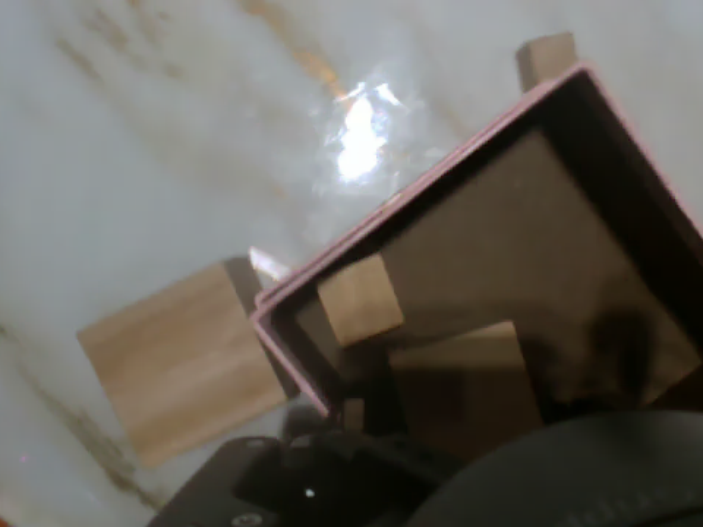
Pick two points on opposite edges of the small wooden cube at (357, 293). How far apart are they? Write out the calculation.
Actual size ≈ 3.0 cm
Edges: (347, 268), (375, 336)
Size in the image = sqrt((375 - 347)^2 + (336 - 268)^2) = 74 px
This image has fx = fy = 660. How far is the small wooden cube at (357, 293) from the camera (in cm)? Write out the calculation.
Depth = focal length * actual size / size in the image = 660 * 3.0 / 74 = 26.8 cm
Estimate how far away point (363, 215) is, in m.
0.30
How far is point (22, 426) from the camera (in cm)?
30.6
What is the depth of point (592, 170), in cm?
28.7
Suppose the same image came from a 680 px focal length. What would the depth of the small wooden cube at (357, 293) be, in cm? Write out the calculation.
Depth = focal length * actual size / size in the image = 680 * 3.0 / 74 = 27.6 cm
